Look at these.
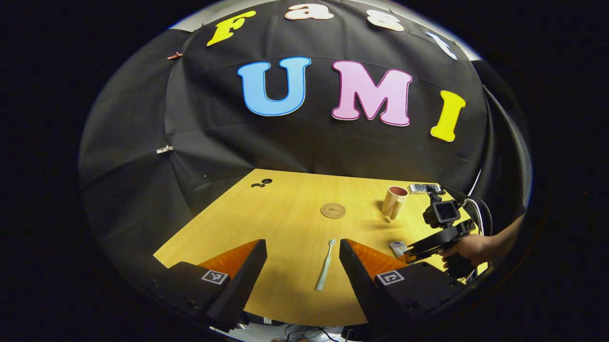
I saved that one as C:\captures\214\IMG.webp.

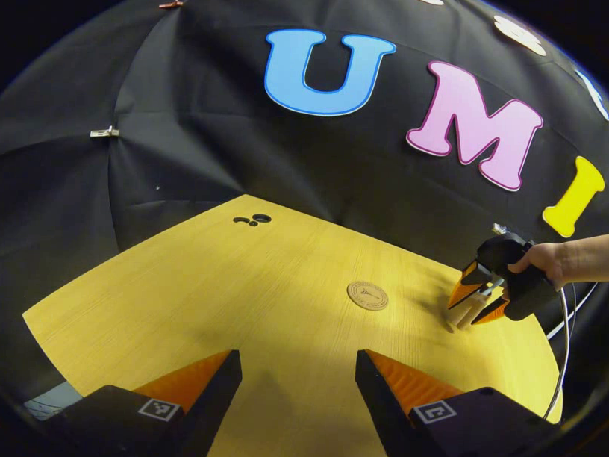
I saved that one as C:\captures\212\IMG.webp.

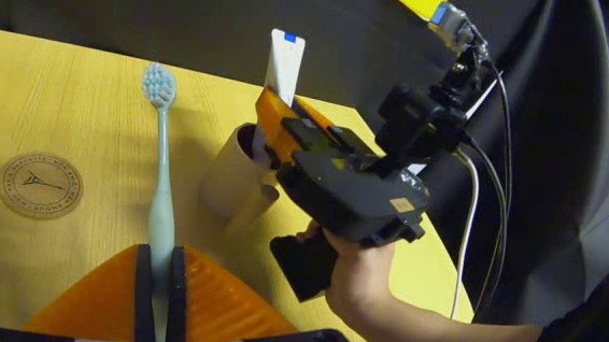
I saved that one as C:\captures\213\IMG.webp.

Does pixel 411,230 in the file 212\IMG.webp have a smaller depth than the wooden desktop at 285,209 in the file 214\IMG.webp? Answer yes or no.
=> no
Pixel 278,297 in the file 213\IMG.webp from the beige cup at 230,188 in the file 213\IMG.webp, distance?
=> 14.3 cm
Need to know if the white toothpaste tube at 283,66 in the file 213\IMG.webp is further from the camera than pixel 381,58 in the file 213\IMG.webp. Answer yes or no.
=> no
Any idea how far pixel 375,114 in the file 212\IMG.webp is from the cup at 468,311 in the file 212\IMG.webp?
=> 53.6 cm
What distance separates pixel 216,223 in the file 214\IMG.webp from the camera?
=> 39.5 cm
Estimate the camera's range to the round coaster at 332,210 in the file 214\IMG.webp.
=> 49.8 cm
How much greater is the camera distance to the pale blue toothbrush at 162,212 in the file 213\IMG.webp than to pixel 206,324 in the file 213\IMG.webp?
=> 4.1 cm
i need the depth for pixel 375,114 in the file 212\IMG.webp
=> 51.0 cm
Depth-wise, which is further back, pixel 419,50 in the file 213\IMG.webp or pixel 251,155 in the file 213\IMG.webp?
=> pixel 419,50 in the file 213\IMG.webp
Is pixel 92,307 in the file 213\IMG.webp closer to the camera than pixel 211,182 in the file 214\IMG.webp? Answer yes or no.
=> yes
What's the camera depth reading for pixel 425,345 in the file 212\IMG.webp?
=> 32.5 cm
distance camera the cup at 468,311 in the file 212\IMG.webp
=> 35.4 cm
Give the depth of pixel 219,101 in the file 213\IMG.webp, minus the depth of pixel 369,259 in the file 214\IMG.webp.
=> 43.7 cm
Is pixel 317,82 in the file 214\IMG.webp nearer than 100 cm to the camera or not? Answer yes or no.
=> yes
